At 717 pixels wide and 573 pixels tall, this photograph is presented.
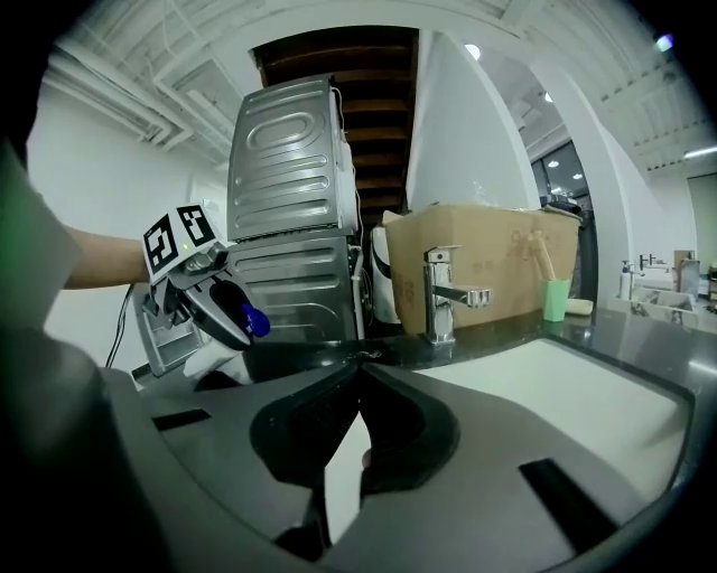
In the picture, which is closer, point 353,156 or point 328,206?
point 328,206

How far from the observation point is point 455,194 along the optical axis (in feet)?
3.360

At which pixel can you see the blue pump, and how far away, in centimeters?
(255, 322), 19.9 centimeters

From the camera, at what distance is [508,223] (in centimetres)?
29.3

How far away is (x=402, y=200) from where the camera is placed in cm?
209.2

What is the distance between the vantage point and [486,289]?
6.91 inches

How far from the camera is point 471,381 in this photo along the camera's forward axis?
0.644ft

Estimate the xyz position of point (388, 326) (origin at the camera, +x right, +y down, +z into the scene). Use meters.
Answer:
(0.212, 0.335, 1.239)

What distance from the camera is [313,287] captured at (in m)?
0.597

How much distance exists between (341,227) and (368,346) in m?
0.443

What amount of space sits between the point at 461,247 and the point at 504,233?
11.7 cm

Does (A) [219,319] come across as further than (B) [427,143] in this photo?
No

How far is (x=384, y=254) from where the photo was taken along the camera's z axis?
1294 mm

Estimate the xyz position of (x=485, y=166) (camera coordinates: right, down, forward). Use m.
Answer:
(0.680, -0.626, 0.685)

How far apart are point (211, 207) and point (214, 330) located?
2.780 meters

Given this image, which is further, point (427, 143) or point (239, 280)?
point (427, 143)

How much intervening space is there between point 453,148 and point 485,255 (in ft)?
3.681

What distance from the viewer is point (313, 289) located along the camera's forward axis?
1.962 ft
